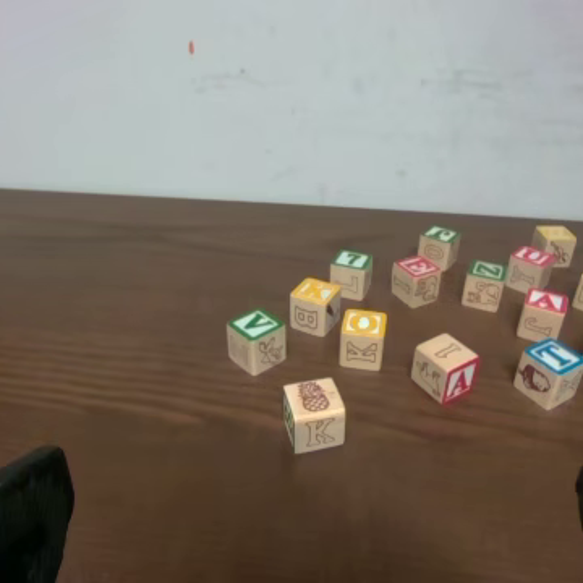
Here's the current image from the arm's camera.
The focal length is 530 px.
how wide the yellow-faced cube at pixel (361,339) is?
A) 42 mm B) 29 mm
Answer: B
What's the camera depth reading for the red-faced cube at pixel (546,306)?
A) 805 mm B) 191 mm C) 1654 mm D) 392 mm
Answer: D
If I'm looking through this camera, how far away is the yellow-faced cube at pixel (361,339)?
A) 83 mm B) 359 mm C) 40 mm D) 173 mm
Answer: B
